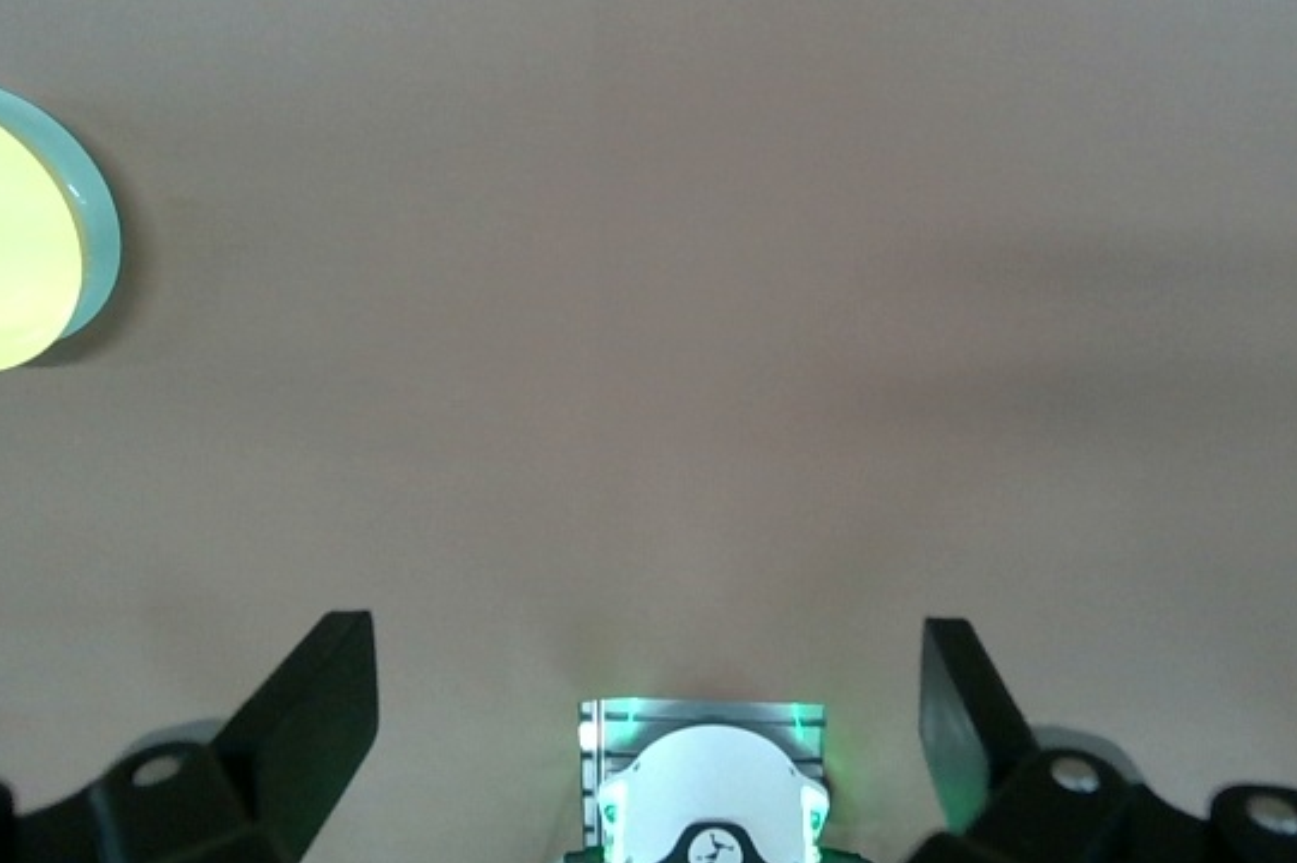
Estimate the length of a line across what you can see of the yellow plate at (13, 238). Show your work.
True span ≈ 14.7 cm
Edges: (15, 137), (15, 365)
Apparent span = 365 - 137 = 228 px
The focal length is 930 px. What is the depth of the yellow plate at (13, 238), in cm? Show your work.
Depth = focal length × true span / apparent span = 930 × 14.7 / 228 = 60.0 cm
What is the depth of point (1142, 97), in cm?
58.7
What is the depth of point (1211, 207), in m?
0.61
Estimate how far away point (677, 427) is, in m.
0.66
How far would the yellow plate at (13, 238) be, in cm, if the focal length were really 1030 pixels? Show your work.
Depth = focal length × true span / apparent span = 1030 × 14.7 / 228 = 66.4 cm
